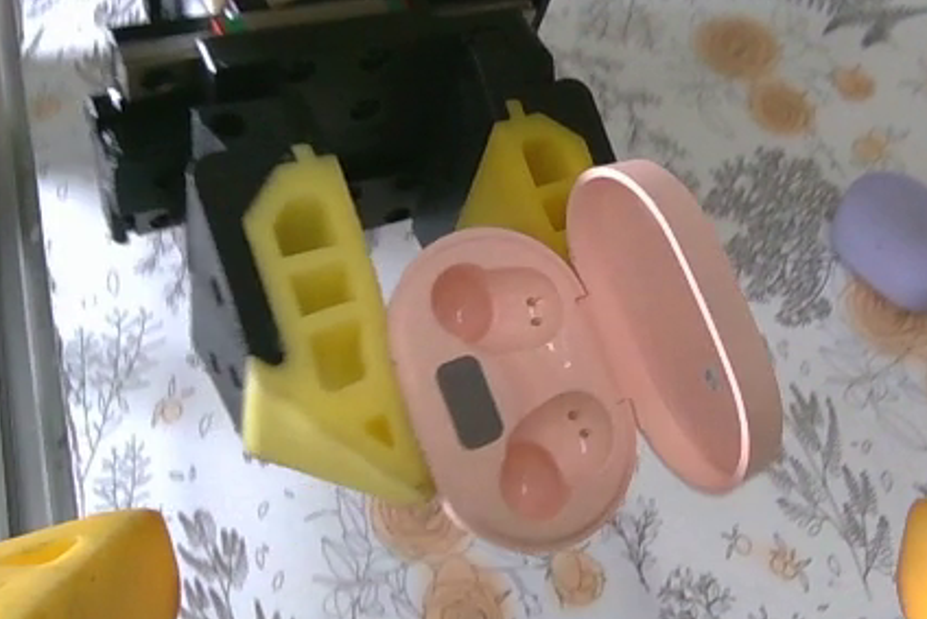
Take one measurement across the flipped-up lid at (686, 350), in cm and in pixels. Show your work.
True size ≈ 5.5 cm
Edges: (606, 166), (743, 479)
Size in the image = √((743 − 606)² + (479 − 166)²) = 342 px
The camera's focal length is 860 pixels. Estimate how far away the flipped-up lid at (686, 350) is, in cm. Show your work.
Distance = focal length × true size ÷ size in the image = 860 × 5.5 ÷ 342 = 13.8 cm
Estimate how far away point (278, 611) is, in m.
0.278
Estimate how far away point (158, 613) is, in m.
0.090
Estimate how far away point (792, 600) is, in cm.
27.9
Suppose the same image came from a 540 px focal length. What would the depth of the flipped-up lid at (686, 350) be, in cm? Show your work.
Distance = focal length × true size ÷ size in the image = 540 × 5.5 ÷ 342 = 8.7 cm
